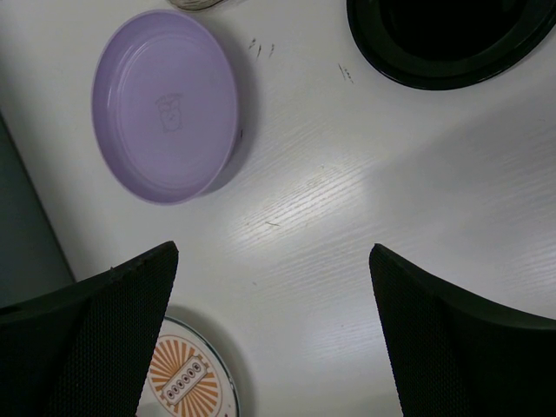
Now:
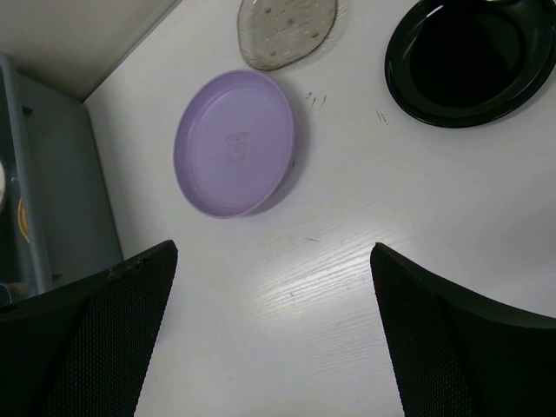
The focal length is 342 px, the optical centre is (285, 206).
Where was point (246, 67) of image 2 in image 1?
[166, 5]
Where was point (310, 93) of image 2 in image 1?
[254, 40]
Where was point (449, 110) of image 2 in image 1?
[429, 66]
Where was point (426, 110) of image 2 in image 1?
[401, 66]
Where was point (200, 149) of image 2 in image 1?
[126, 118]
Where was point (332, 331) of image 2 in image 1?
[303, 319]
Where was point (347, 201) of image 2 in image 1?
[310, 179]
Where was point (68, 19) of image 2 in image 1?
out of view
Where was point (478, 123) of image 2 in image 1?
[464, 83]
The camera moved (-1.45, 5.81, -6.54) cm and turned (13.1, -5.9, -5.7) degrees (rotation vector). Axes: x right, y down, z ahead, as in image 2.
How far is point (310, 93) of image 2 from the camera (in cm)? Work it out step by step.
In image 1: (254, 40)
Lens distortion: small
Without the rotation = (254, 40) rotated by (-13.1, 5.9, 5.7) degrees = (302, 128)
Shift in y = 128 − 93 = 35 px
Pixels from centre = 128 − 206 = -78 px
Depth = (focal length × move down − pixels from centre × move ahead) / shift = (342 × 5.81 − (-78) × (-6.54)) / 35 = (1987.02 − 510.12) / 35 = 1476.9 / 35 = 42.2 cm
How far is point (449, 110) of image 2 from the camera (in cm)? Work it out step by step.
In image 1: (429, 66)
Lens distortion: small
Without the rotation = (429, 66) rotated by (-13.1, 5.9, 5.7) degrees = (472, 162)
Shift in y = 162 − 110 = 52 px
Pixels from centre = 162 − 206 = -44 px
Depth = (focal length × move down − pixels from centre × move ahead) / shift = (342 × 5.81 − (-44) × (-6.54)) / 52 = (1987.02 − 287.76) / 52 = 1699.26 / 52 = 32.7 cm
